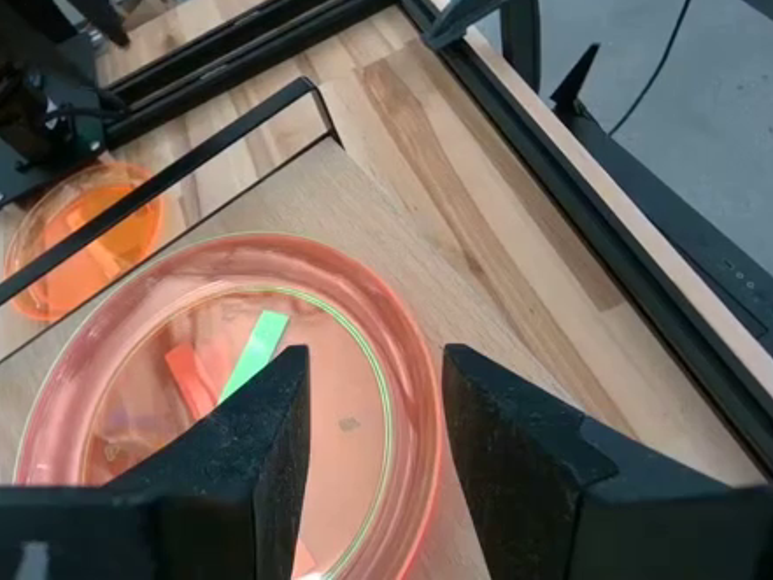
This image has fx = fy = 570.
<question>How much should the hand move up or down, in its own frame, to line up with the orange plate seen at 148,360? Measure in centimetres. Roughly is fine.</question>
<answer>6 centimetres down</answer>
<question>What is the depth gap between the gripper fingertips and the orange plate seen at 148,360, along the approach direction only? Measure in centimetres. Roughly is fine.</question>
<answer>10 centimetres</answer>
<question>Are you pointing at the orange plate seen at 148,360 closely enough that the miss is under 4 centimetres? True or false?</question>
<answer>false</answer>
